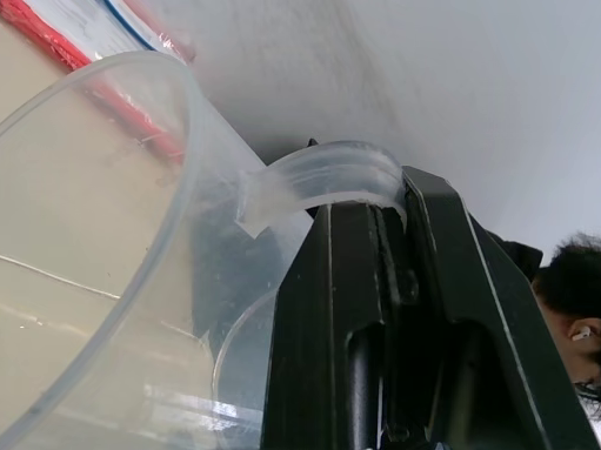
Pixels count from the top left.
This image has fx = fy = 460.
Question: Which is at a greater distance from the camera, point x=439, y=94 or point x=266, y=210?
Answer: Point x=439, y=94.

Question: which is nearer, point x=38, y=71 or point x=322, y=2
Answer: Point x=38, y=71.

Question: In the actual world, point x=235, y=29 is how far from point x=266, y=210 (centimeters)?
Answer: 67.6 centimeters.

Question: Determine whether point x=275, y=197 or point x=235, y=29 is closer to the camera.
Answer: Point x=275, y=197.

